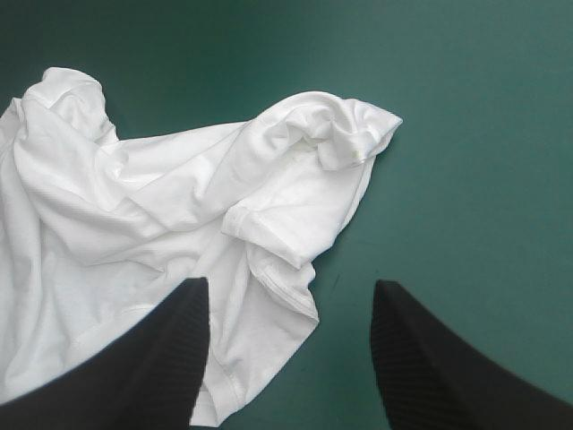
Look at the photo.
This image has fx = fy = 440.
### How far would the fingers have to move in a straight line to touch the T-shirt located at (160, 232), in metres? Round it.
roughly 0.34 m

